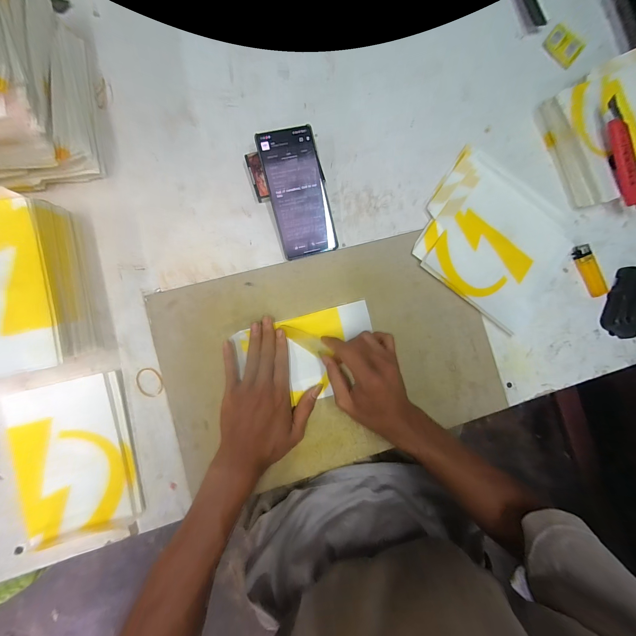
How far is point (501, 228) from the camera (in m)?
0.383
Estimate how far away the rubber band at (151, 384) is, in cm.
34.2
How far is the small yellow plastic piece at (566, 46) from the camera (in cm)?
43.2
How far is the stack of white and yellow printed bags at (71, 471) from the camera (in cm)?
31.8
